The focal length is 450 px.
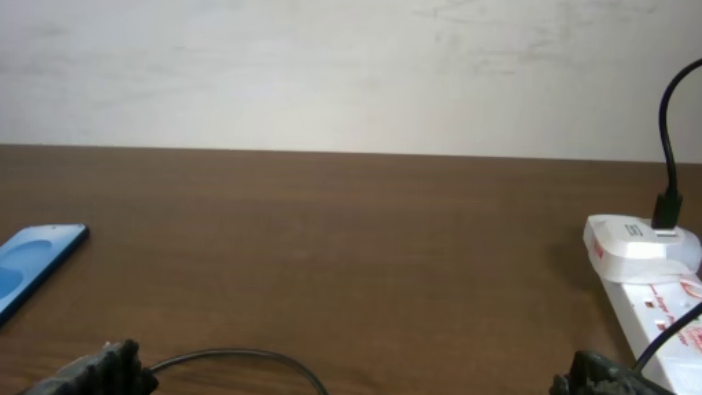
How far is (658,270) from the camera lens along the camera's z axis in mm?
318

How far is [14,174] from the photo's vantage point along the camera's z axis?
0.627 m

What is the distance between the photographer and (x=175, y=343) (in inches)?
13.05

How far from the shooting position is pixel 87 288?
39.5 cm

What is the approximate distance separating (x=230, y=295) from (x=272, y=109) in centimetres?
32.7

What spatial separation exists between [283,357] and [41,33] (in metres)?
0.613

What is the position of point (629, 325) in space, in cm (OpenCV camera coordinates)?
(19.7, 9.0, 30.8)

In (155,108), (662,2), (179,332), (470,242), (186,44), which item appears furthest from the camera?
(155,108)

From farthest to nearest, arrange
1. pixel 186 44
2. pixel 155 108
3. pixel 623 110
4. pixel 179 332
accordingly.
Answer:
pixel 155 108 → pixel 186 44 → pixel 623 110 → pixel 179 332

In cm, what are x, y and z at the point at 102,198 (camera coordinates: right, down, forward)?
(-30.4, 0.2, 54.7)

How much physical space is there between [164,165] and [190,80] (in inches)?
4.93

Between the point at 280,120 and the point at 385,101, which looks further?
the point at 280,120

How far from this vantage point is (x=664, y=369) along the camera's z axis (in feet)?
0.863

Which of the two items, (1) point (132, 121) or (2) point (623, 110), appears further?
(1) point (132, 121)

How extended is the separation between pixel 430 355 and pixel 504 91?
38.0 cm

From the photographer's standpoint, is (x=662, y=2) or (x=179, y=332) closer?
(x=179, y=332)

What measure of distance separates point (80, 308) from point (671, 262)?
1.521 ft

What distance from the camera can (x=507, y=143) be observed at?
0.596 meters

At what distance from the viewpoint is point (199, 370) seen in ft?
1.010

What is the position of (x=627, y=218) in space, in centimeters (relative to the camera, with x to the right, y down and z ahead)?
(21.8, 1.6, 34.6)

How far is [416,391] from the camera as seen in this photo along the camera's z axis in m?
0.285

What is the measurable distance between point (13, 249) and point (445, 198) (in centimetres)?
45.0

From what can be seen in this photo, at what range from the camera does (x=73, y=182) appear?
0.595 meters
